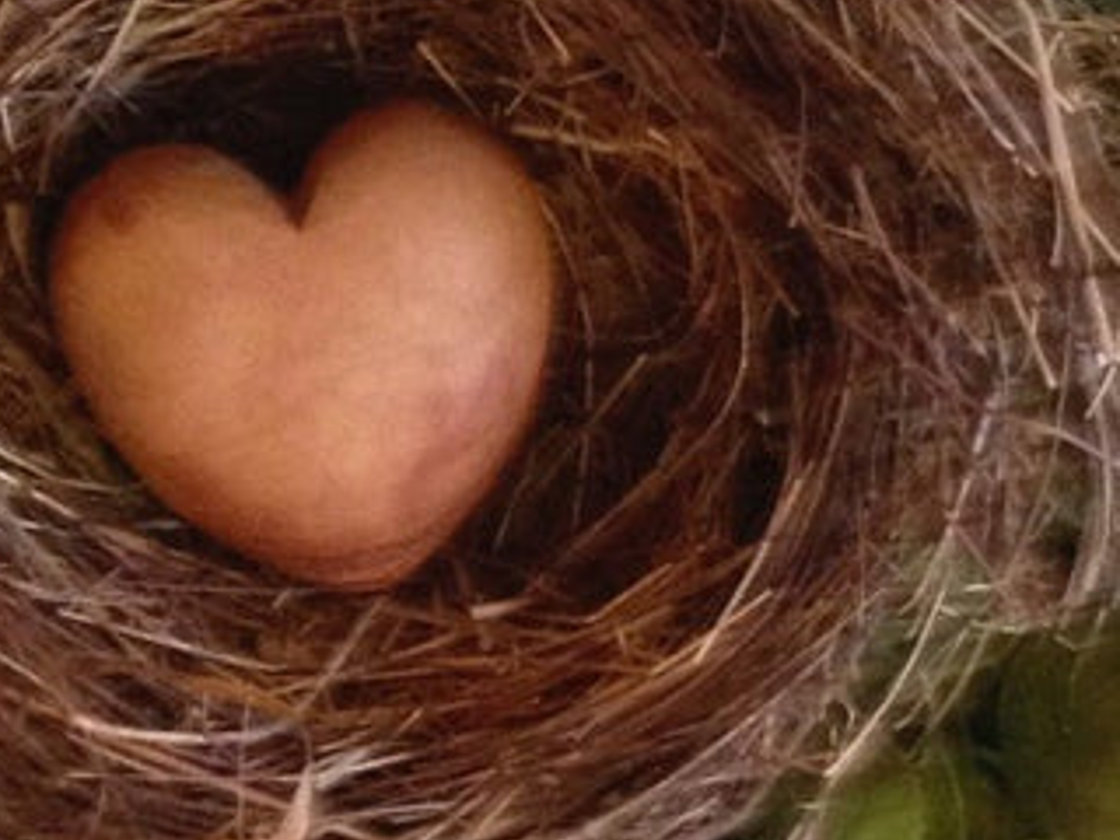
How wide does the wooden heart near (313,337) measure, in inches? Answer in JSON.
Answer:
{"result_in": 1.6}
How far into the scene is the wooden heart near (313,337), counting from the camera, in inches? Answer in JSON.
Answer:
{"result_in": 11.8}
